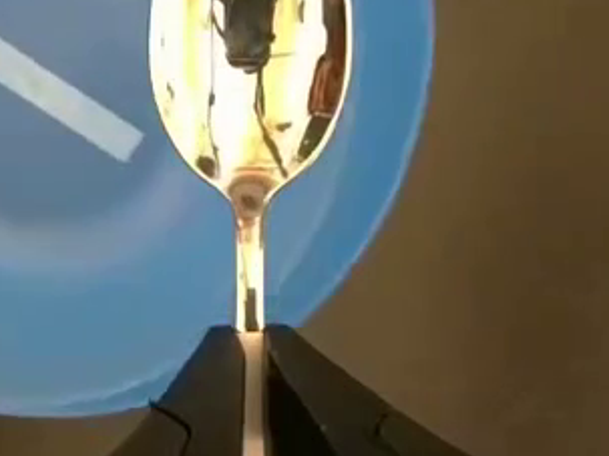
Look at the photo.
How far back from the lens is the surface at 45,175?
21.1cm
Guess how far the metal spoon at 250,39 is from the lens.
10.6cm
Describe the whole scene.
A shiny, gold-toned spoon is held by dark gripper fingers at the bottom of the view. Beneath it is a round-edged blue object with a pale strip on it, next to a plain brown surface. The bowl of the spoon shows dark reflections.
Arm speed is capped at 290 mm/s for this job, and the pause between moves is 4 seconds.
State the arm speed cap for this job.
290 mm/s
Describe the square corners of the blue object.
The blue object has a rounded edge, with no square corners in view.
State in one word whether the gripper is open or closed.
Closed
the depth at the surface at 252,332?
10.1cm
